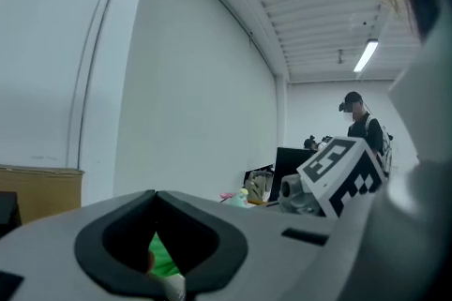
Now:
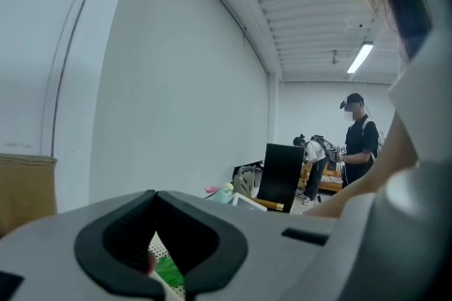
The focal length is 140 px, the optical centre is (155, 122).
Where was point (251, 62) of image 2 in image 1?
[258, 66]
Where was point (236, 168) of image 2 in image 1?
[247, 173]
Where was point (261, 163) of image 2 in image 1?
[271, 167]
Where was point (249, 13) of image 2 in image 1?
[254, 18]
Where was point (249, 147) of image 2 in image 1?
[259, 151]
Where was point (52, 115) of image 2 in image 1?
[78, 130]
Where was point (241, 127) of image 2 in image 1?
[251, 131]
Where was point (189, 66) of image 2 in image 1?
[200, 74]
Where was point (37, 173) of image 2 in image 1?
[64, 185]
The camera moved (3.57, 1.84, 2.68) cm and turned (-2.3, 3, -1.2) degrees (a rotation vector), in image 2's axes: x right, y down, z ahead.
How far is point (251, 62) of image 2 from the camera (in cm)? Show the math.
Same point in image 1: (258, 66)
Lens distortion: too large to triangulate
Depth by eye ≈ 191.6 cm
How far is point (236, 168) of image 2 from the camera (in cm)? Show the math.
Same point in image 1: (247, 173)
Lens distortion: too large to triangulate
Depth by eye ≈ 164.0 cm
